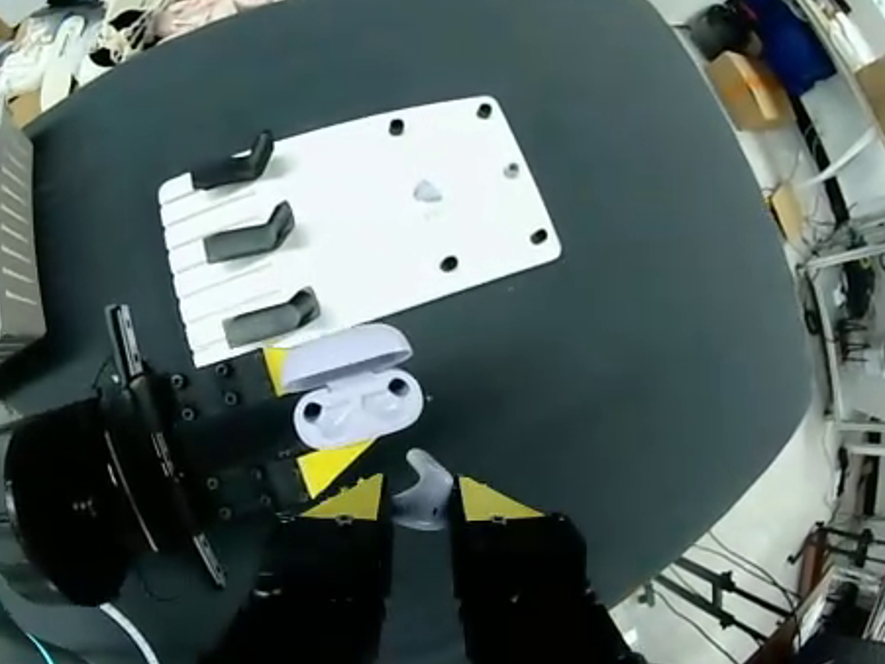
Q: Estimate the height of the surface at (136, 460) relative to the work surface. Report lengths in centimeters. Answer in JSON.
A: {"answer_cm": 14.7}
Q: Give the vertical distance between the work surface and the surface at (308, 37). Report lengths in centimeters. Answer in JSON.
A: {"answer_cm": 0.0}
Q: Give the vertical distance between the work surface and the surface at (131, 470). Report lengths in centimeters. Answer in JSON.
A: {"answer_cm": 14.7}
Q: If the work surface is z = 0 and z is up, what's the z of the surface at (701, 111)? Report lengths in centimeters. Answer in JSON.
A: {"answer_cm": 0.0}
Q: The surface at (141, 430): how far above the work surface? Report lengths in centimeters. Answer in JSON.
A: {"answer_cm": 14.6}
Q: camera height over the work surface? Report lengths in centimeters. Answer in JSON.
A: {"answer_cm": 30.3}
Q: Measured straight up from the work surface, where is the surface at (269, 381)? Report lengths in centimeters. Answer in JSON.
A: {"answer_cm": 14.2}
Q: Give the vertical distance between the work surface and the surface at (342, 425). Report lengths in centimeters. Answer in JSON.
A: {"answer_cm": 14.7}
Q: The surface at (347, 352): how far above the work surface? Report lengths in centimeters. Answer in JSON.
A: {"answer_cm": 16.1}
